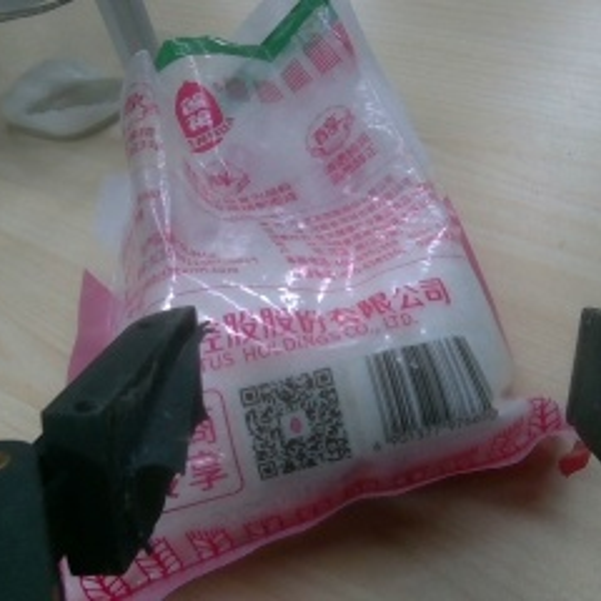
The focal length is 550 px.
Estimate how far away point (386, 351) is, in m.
0.127
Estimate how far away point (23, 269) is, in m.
0.235
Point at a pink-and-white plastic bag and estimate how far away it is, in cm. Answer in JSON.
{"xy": [296, 234], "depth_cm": 16.2}
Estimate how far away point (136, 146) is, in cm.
18.6
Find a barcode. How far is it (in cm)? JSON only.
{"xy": [429, 381], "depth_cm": 12.6}
